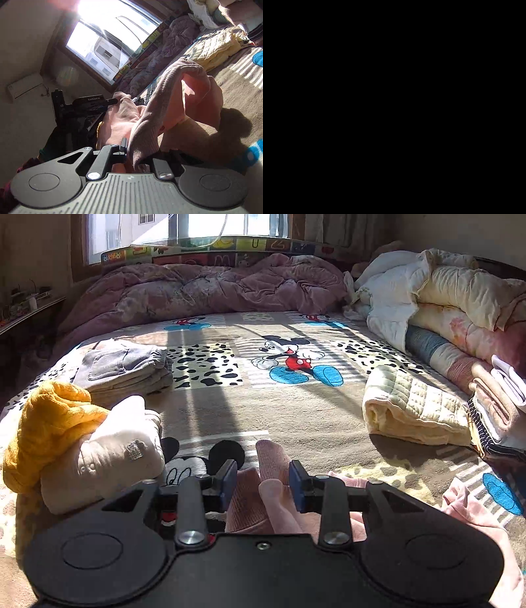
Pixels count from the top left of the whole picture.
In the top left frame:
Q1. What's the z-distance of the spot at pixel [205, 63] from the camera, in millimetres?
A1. 351 millimetres.

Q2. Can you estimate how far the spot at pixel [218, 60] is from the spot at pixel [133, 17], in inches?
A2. 66.0 inches.

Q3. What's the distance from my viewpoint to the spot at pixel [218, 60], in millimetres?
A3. 307 millimetres.

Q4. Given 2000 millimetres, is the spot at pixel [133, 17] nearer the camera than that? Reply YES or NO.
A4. YES.

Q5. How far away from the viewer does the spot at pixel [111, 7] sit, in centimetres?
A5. 140.6 centimetres.

